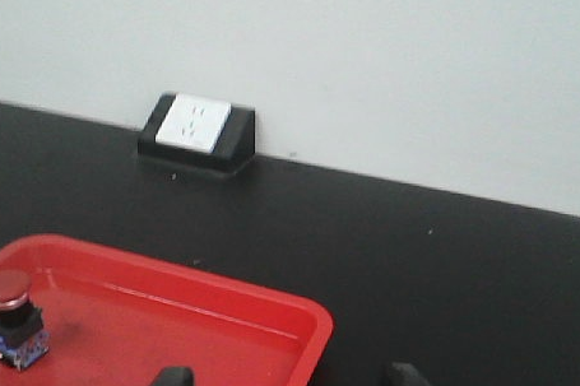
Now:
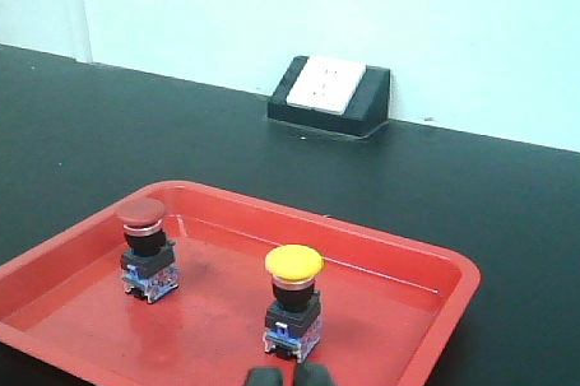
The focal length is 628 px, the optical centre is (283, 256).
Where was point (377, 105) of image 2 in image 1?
[244, 143]
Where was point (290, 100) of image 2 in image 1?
[159, 138]
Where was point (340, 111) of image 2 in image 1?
[209, 149]
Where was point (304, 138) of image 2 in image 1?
[173, 176]
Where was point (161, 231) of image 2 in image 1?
[28, 302]
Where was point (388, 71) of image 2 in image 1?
[252, 111]
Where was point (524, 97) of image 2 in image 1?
[375, 136]
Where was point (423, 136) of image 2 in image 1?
[288, 172]
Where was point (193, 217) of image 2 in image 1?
[62, 271]
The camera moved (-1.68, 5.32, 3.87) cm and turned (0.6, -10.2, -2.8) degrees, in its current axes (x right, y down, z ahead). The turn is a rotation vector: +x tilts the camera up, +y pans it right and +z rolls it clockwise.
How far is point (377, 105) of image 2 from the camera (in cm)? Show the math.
Same point in image 1: (244, 143)
Lens distortion: small
Corrected for the turn = (244, 143) rotated by (-0.6, 10.2, 2.8) degrees = (362, 150)
Disparity in y = 150 − 105 = 45 px
Pixels from centre = 150 − 256 = -106 px
Depth = (focal length × move down − pixels from centre × move ahead) ÷ disparity = (628 × 5.32 − (-106) × 3.87) ÷ 45 = (3340.96 − (-410.22)) ÷ 45 = 3751.18 ÷ 45 = 83.4 cm
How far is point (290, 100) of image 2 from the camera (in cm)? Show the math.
Same point in image 1: (159, 138)
Lens distortion: small
Corrected for the turn = (159, 138) rotated by (-0.6, 10.2, 2.8) degrees = (278, 144)
Disparity in y = 144 − 100 = 44 px
Pixels from centre = 144 − 256 = -112 px
Depth = (focal length × move down − pixels from centre × move ahead) ÷ disparity = (628 × 5.32 − (-112) × 3.87) ÷ 44 = (3340.96 − (-433.44)) ÷ 44 = 3774.4 ÷ 44 = 85.8 cm
